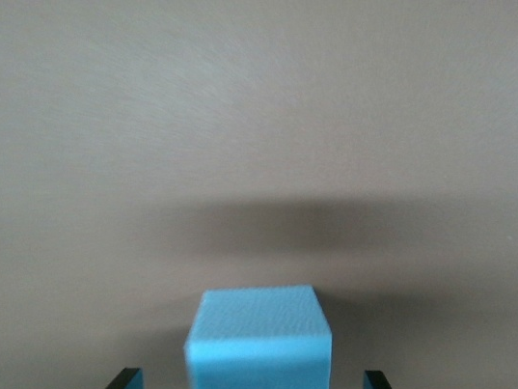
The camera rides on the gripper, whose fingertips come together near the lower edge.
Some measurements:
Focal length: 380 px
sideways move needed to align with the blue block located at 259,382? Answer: Right by 0.3 cm
